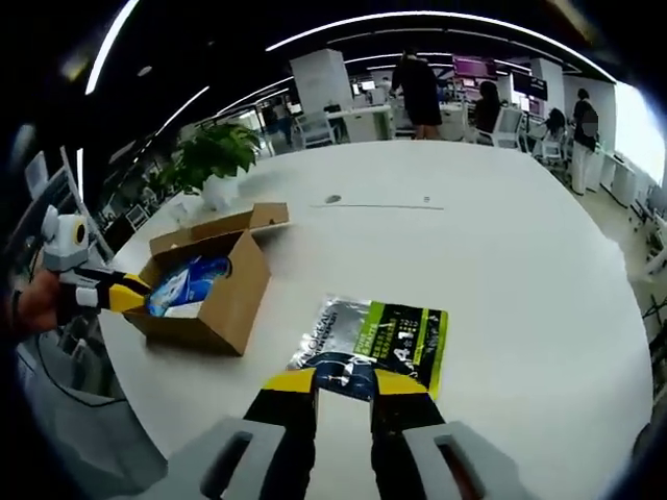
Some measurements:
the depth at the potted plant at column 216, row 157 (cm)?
approximately 54.7 centimetres
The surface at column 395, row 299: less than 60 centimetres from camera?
yes
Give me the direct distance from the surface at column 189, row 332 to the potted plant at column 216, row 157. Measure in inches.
approximately 22.5 inches
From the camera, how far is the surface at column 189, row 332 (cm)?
approximately 23.3 centimetres
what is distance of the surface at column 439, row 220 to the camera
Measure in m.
approximately 0.367 metres
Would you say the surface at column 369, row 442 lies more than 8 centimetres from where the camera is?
yes
